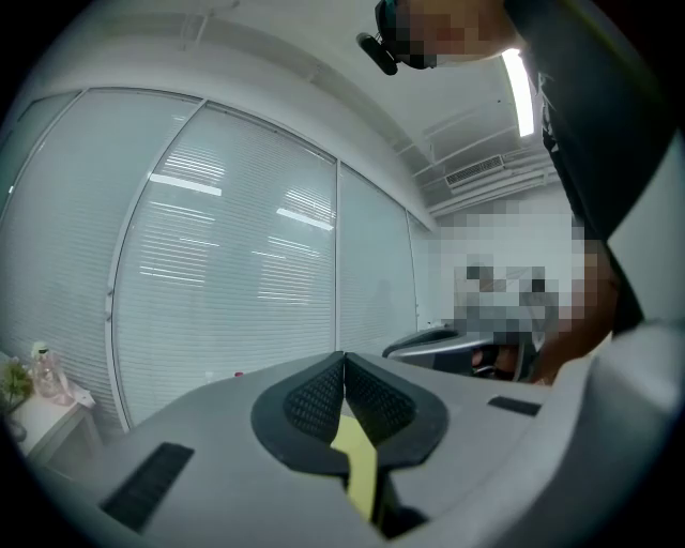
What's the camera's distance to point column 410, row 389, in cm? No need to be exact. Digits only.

6

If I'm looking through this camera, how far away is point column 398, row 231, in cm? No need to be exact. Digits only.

168

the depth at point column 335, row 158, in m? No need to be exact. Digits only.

1.21

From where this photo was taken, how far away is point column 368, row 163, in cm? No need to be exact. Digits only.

156

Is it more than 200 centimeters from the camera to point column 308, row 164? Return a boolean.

False

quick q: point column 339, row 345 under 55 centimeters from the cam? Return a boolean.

False

